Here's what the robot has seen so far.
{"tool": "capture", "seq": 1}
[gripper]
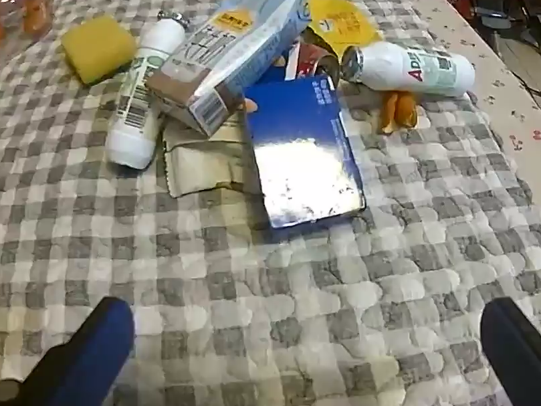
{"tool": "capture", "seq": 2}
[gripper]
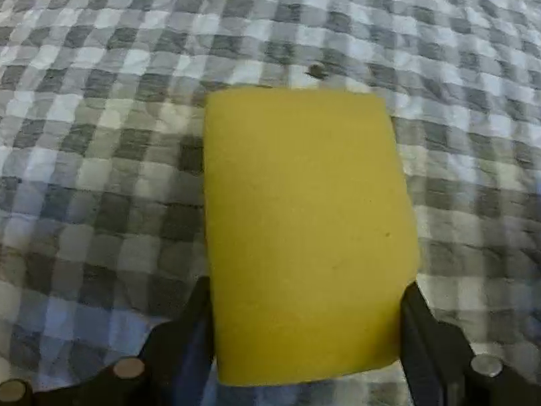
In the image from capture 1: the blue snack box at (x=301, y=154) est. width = 5.8 centimetres
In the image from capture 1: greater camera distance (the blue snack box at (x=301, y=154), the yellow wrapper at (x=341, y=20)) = the yellow wrapper
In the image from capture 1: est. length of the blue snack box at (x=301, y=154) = 9.0 centimetres
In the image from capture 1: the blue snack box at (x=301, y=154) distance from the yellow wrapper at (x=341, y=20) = 20.2 centimetres
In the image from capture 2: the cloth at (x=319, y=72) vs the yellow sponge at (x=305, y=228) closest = the yellow sponge
